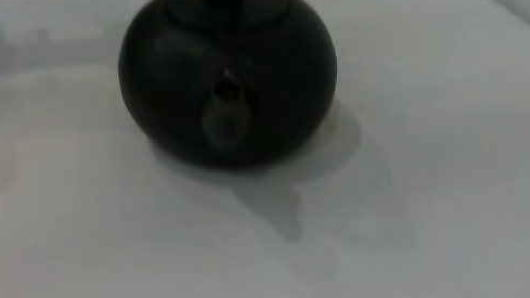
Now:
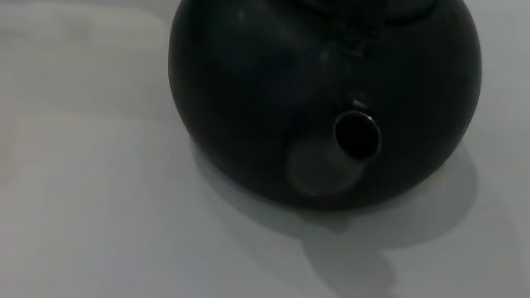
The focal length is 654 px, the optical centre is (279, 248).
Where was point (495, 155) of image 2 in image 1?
[375, 114]
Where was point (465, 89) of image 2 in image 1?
[319, 63]
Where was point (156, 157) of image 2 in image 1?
[126, 156]
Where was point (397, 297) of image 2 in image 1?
[303, 211]
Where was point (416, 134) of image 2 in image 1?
[289, 97]
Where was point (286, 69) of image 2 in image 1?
[192, 69]
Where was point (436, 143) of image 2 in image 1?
[307, 102]
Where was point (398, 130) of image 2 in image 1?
[274, 95]
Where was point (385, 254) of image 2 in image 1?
[294, 188]
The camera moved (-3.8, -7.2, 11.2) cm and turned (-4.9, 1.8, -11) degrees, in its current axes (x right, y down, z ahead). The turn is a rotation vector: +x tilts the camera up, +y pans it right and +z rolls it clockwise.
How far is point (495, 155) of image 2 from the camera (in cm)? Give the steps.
In image 1: (375, 114)
Lens distortion: small
With the camera's turn undone = (375, 114) rotated by (4.9, -1.8, 11) degrees = (385, 75)
Shift in x = 385 - 495 = -110 px
Pixels from centre = 385 - 279 = 106 px
Depth = (focal length × move right - pixels from centre × move ahead) / shift = (654 × (-3.8) - 106 × 11.2) / (-110) = (-2485.2 - 1187.2) / (-110) = -3672.4 / (-110) = 33.4 cm
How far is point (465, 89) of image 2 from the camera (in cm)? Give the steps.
In image 1: (319, 63)
Lens distortion: small
With the camera's turn undone = (319, 63) rotated by (4.9, -1.8, 11) degrees = (340, 11)
Shift in x = 340 - 465 = -125 px
Pixels from centre = 340 - 279 = 61 px
Depth = (focal length × move right - pixels from centre × move ahead) / shift = (654 × (-3.8) - 61 × 11.2) / (-125) = (-2485.2 - 683.2) / (-125) = -3168.4 / (-125) = 25.3 cm
